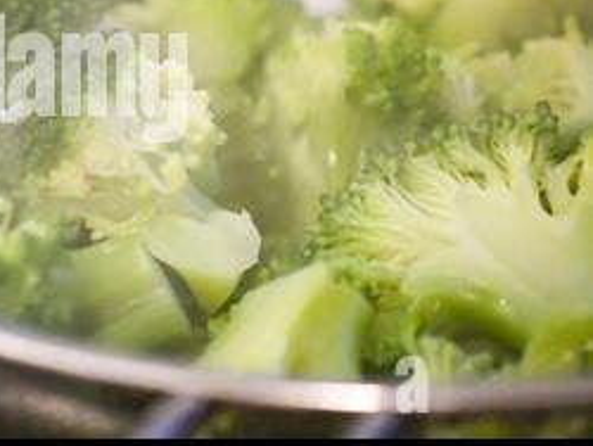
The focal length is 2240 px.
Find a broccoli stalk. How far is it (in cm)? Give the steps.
Position in the image: (295, 328)
Endpoints: (207, 347), (368, 314)
Size in pixels = sqrt((368 - 207)^2 + (347 - 314)^2) = 164 px
True size ≈ 2.6 cm
Depth = focal length * true size / size in pixels = 2240 * 2.6 / 164 = 35.5 cm
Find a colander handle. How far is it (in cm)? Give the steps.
Position in the image: (200, 409)
Endpoints: (143, 418), (402, 425)
Size in pixels = sqrt((402 - 143)^2 + (425 - 418)^2) = 259 px
True size ≈ 3.6 cm
Depth = focal length * true size / size in pixels = 2240 * 3.6 / 259 = 31.1 cm
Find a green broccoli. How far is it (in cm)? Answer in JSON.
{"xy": [8, 257], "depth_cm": 35.4}
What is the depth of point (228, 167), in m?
0.398
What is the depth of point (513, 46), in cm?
41.7
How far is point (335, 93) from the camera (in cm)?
39.3
